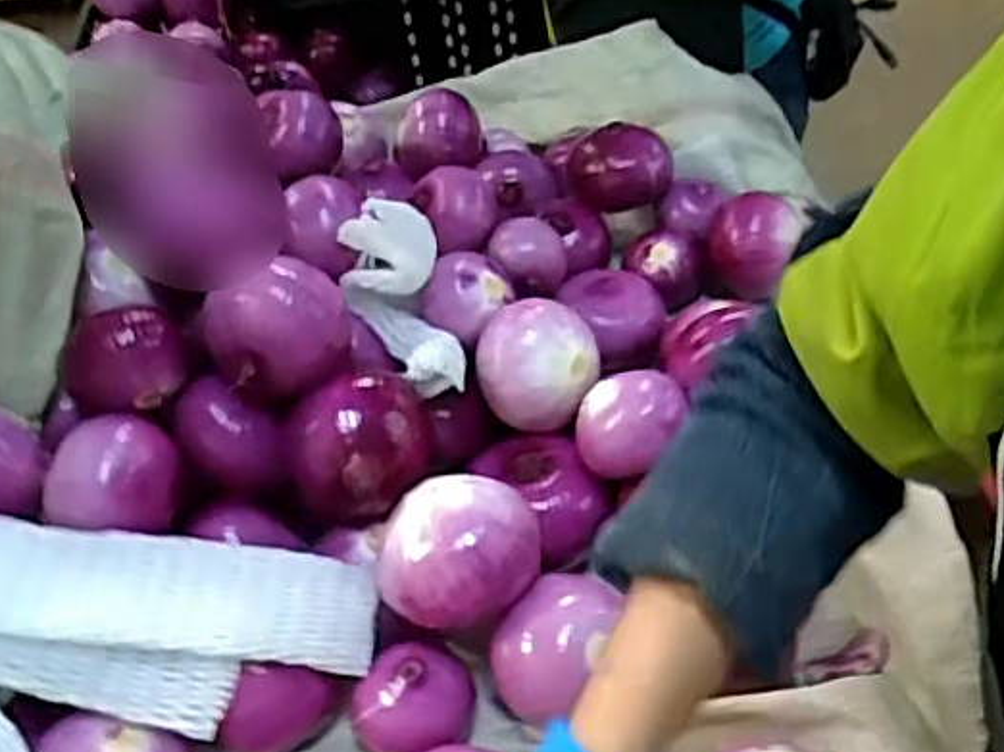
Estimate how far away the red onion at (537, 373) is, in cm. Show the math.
Opposite edges: (537, 297), (537, 433)
Actual span ~ 9.0 cm
Span in the image = 433 - 297 = 136 px
Focal length ~ 1070 px
Depth = focal length * actual span / span in the image = 1070 * 9.0 / 136 = 70.8 cm
